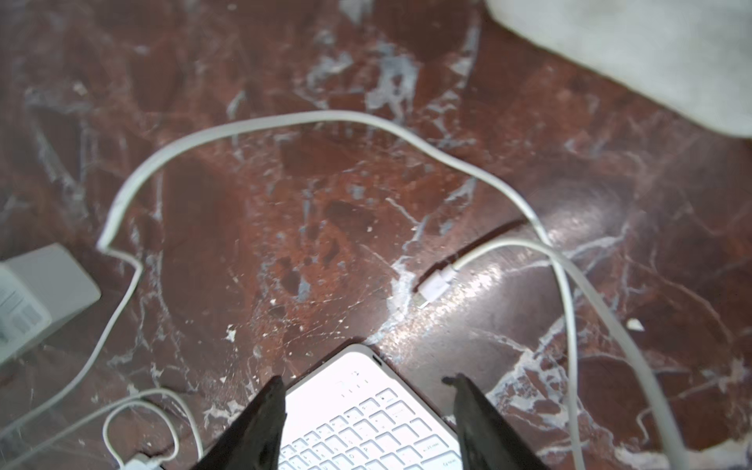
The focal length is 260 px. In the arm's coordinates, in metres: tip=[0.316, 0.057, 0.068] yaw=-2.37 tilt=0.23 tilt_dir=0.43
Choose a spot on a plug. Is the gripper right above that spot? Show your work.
Plug: at (433, 284)
Spot straight below the gripper: (393, 288)
Gap right in the picture ≈ 0.021 m
Gap up in the picture ≈ 0.007 m
Picture right, in the arm's axes = (cos(yaw), sin(yaw)) = (cos(-2.37), sin(-2.37)) = (-0.717, -0.697)
Picture up, in the arm's axes = (-sin(yaw), cos(yaw)) = (0.697, -0.717)
Move = gap right × picture right + gap up × picture up = 0.021 × (-0.717, -0.697) + 0.007 × (0.697, -0.717) = (-0.010, -0.020) m
Target = tip + move = (0.316, 0.057) + (-0.010, -0.020) = (0.306, 0.037) m
Distance to move = √((-0.010)² + (-0.020)²) = 0.022 m
Lined up (within 0.02 m)? 0.022 ≥ 0.02, so no
